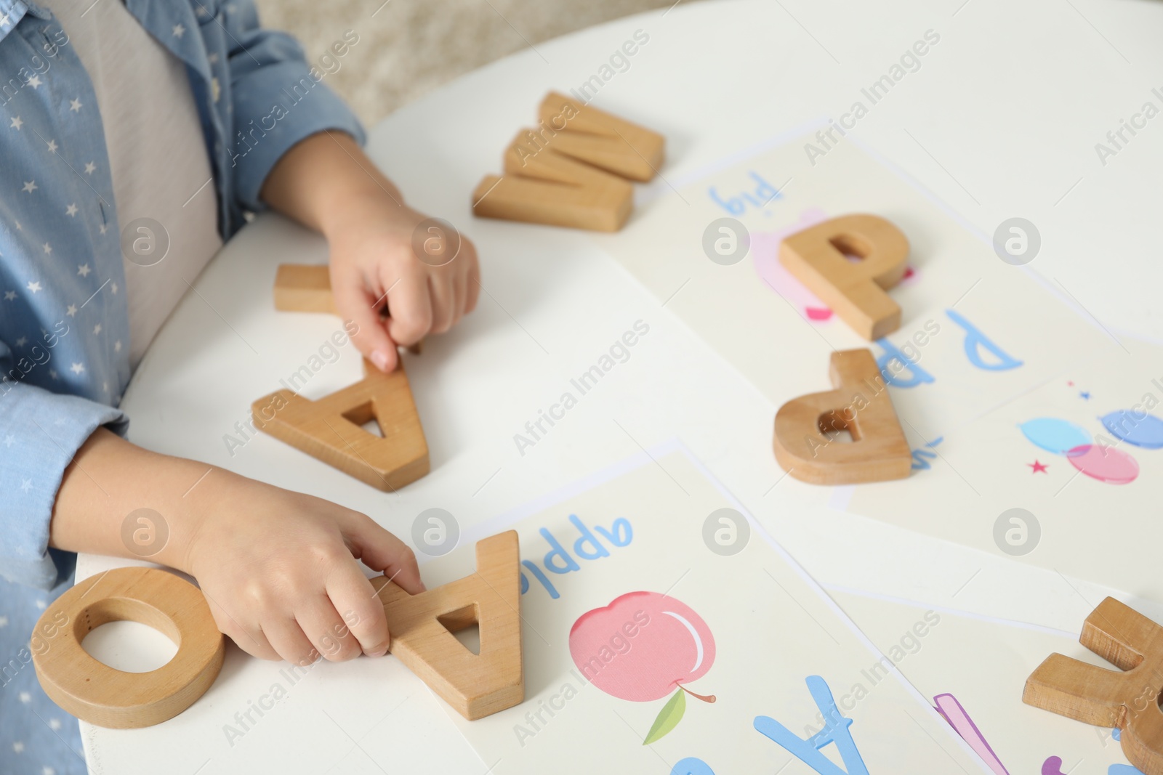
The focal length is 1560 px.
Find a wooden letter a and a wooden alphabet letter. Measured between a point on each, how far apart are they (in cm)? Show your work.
Wooden letter a: pixel (463, 611), depth ~ 54.9 cm
Wooden alphabet letter: pixel (120, 686), depth ~ 52.8 cm
Gap across the image ~ 11.7 cm
Depth gap = 54.9 - 52.8 = 2.1 cm
Straight-line distance = sqrt(gap across the image**2 + depth gap**2) = sqrt(11.7**2 + 2.1**2) = 11.9 cm
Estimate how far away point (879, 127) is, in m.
0.740
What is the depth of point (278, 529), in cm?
55.5
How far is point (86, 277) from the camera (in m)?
0.638
